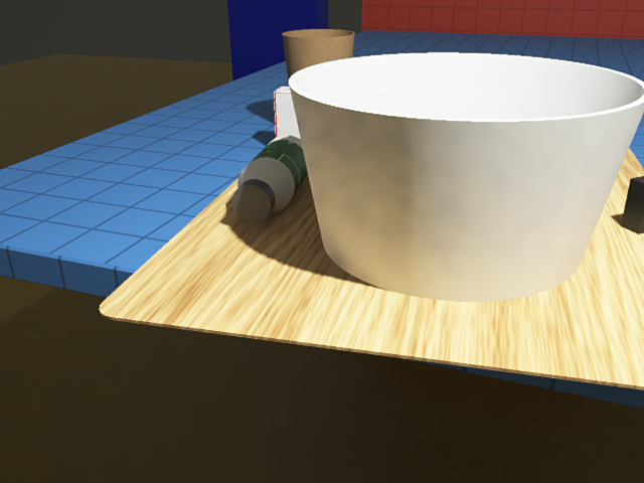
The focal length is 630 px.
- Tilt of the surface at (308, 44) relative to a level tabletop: 85°
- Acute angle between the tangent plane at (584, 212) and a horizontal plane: 79°
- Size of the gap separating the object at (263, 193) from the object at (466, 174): 1.1 inches
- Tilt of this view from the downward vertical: 65°
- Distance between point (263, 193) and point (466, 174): 7.0 inches
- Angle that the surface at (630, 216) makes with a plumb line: 0°
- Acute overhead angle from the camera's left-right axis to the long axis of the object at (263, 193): 78°
